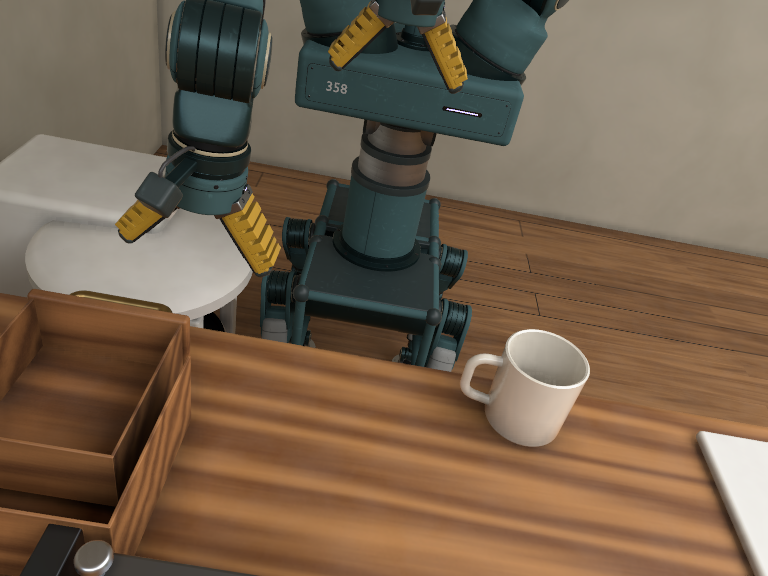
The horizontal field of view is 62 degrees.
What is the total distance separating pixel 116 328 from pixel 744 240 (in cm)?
282.2

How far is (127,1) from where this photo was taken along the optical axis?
2.108 meters

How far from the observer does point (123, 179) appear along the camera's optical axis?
4.633ft

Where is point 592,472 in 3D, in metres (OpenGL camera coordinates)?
(0.222, -0.196, -0.677)

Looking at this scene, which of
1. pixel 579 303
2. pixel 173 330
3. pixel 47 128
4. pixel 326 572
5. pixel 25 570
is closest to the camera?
pixel 25 570

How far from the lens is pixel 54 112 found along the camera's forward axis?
1771 millimetres

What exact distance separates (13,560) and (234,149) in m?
0.361

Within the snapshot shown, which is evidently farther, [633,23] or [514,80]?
[633,23]

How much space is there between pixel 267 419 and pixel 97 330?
0.641ft

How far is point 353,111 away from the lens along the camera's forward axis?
3.555 ft

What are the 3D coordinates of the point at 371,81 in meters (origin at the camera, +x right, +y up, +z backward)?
(-0.021, 0.341, -1.050)

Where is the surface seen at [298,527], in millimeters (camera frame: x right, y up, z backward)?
(-76, -213, -567)

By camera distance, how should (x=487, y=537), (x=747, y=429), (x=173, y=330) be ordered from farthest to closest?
(x=747, y=429) → (x=173, y=330) → (x=487, y=537)

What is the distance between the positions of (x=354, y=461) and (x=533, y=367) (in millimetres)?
236

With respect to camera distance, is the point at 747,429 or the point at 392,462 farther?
the point at 747,429

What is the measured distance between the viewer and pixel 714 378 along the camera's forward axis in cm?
205.8

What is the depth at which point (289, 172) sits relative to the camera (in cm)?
268.9

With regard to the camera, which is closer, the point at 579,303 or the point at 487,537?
the point at 487,537

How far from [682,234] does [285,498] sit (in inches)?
103.38

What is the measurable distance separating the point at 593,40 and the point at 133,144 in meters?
1.746

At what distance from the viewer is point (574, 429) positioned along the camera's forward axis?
72.3 cm

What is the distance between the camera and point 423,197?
4.280 ft

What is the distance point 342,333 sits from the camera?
1920mm
